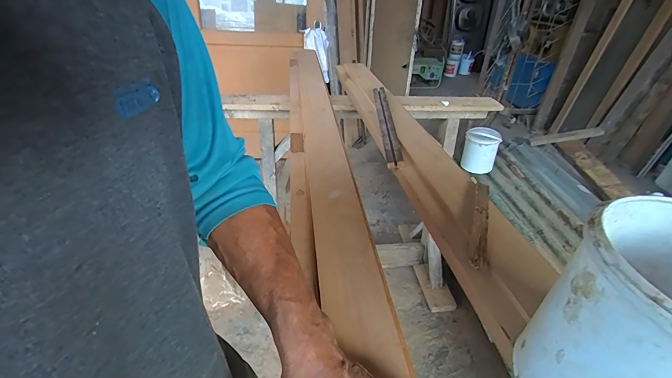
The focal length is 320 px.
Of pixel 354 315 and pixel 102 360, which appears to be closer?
pixel 102 360

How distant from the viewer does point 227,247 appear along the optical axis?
13.36 inches

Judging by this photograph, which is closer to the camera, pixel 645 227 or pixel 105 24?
pixel 105 24

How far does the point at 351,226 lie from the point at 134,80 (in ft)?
1.255

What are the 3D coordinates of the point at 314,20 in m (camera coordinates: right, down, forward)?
(-0.146, -1.132, 2.180)

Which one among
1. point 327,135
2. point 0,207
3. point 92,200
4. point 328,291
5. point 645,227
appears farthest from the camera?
point 327,135

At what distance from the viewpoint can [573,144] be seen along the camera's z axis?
2.232m

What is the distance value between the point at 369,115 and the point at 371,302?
27.16 inches

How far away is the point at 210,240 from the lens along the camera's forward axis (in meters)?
0.355

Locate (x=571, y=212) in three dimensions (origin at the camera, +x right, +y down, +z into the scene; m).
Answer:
(1.188, 0.118, 1.635)

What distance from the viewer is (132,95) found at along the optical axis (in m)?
0.198

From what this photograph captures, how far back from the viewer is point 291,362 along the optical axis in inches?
11.18

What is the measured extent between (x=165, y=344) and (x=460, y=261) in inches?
15.89

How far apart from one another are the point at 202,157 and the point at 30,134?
0.178m

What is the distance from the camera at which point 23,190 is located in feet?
0.442

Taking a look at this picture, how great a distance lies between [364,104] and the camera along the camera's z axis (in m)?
1.030

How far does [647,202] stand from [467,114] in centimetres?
102.5

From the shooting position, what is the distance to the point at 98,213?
171mm

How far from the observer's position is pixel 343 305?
40.3cm

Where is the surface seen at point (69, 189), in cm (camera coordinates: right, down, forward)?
(-12.6, 0.0, 15.4)

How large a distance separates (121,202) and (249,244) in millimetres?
158

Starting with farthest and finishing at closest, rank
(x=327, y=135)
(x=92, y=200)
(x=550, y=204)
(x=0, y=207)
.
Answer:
(x=550, y=204), (x=327, y=135), (x=92, y=200), (x=0, y=207)

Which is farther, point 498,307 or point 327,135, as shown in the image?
point 327,135
